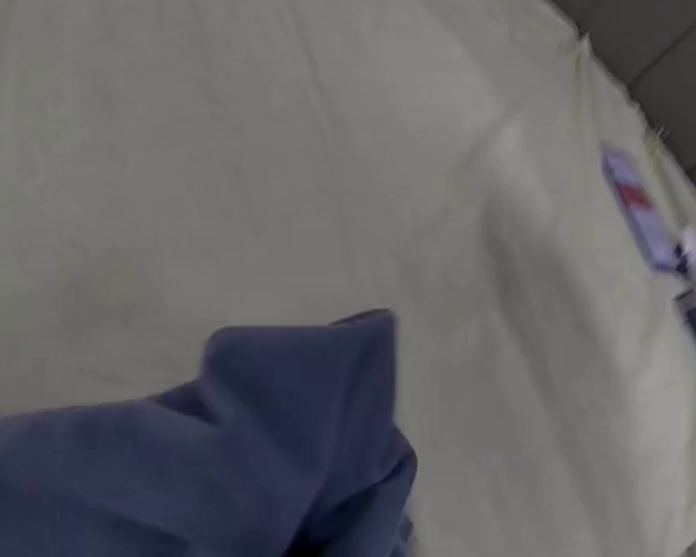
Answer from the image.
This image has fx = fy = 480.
Q: Estimate how far from the lens the spot at (x=134, y=197) is.
a. 0.233 m b. 0.427 m
A: a
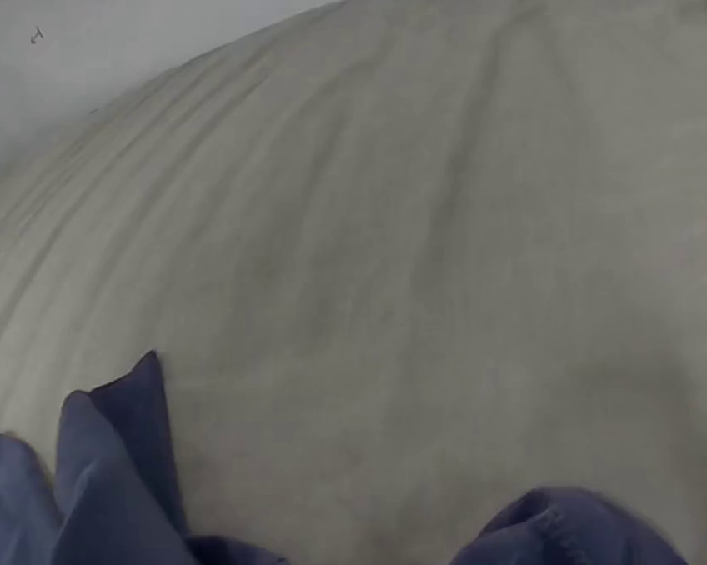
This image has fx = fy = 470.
Q: Estimate how far from the lens the spot at (x=433, y=495) is.
a. 0.129 m b. 0.208 m
A: a
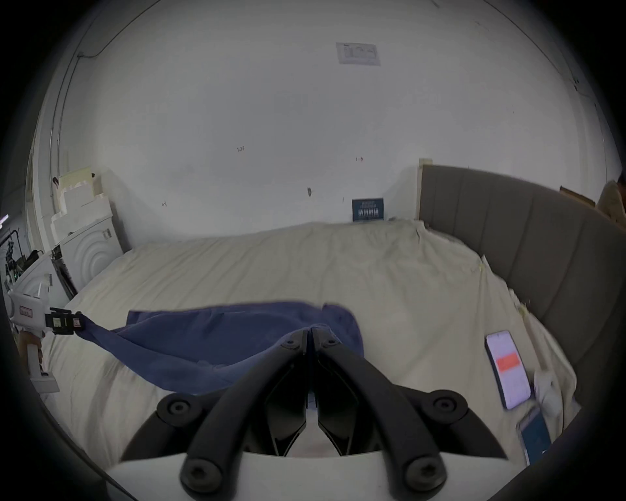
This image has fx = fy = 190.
Q: Estimate how far from the lens the spot at (x=391, y=242) is.
a. 1.168 m b. 0.646 m
A: b
